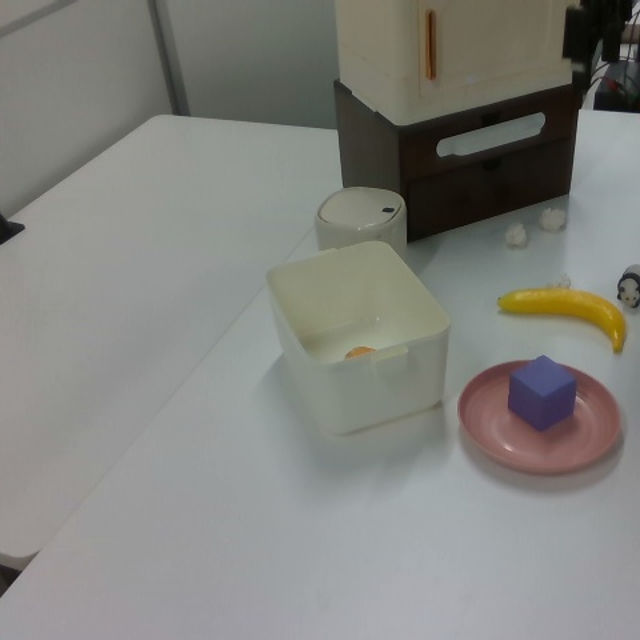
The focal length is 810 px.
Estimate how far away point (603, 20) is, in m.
0.949
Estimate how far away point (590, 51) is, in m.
0.954
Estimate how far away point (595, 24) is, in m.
0.956
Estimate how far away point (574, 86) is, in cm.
98.8
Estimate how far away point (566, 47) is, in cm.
94.6
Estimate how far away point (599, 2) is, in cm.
93.6
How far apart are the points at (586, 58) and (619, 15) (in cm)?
8.9
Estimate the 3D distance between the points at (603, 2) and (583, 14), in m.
0.049
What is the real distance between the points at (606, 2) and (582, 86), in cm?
9.7
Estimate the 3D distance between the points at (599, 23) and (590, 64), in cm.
4.7
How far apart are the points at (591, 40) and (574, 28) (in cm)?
3.3
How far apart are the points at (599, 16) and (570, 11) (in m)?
0.047
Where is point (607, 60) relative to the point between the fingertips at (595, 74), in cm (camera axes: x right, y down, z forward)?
2.3, -2.5, 2.7
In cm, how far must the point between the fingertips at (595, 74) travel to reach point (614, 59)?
4.4
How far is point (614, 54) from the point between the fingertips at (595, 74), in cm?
4.5
